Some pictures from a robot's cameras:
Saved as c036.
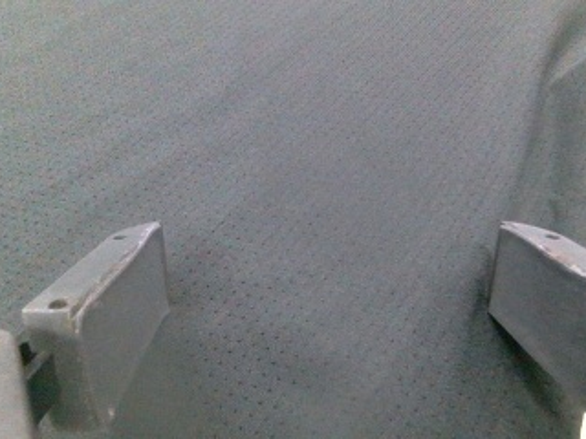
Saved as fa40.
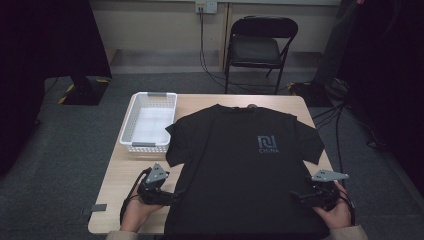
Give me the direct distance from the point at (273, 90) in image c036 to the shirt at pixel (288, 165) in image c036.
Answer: 4cm
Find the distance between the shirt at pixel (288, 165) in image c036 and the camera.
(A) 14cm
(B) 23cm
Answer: (A)
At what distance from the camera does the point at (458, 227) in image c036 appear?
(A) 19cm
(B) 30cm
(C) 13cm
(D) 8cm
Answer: (C)
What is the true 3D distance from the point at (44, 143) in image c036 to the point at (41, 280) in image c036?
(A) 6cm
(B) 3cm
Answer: (A)
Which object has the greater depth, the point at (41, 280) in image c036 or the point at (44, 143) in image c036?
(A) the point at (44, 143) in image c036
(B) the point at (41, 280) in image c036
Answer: (A)
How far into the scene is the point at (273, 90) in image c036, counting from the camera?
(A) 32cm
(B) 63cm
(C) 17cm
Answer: (C)
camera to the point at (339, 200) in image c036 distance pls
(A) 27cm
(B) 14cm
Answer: (B)
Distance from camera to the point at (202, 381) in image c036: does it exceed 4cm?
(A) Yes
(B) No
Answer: (A)
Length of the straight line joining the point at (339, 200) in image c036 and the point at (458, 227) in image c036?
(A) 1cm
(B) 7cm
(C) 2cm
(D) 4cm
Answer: (D)
